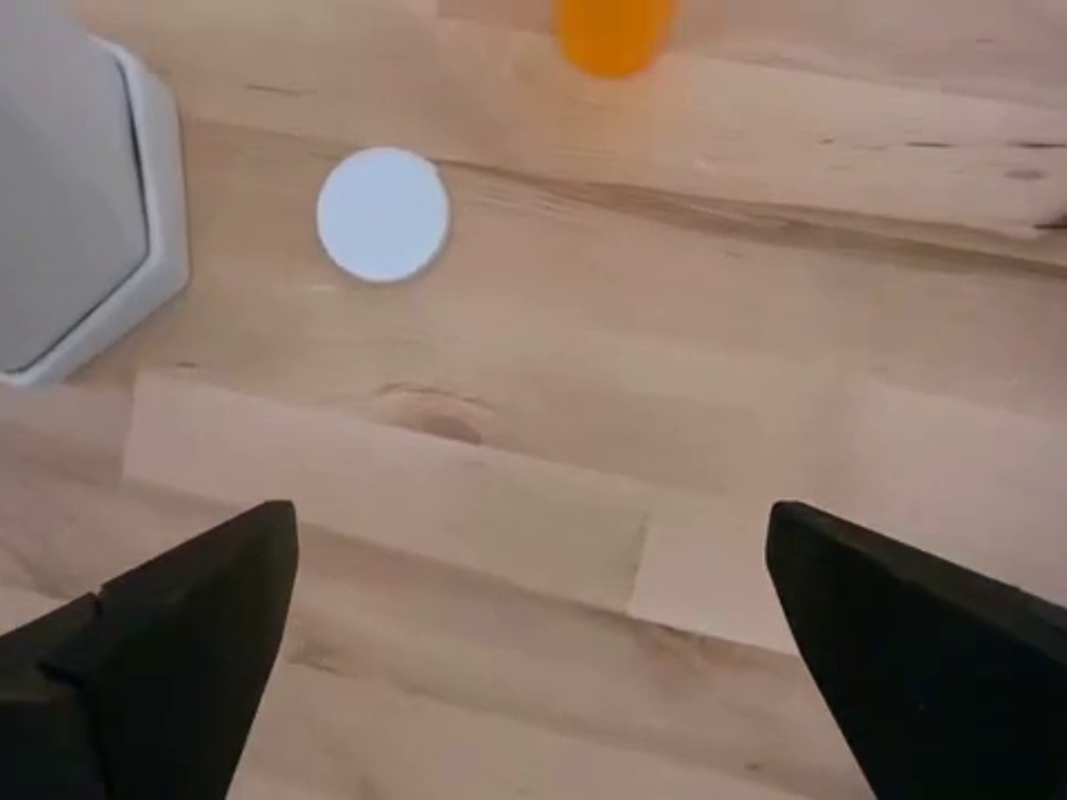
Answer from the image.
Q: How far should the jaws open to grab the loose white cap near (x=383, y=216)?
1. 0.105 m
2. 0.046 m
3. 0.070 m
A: 2
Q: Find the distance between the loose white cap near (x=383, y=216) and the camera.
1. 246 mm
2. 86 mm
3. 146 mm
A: 1
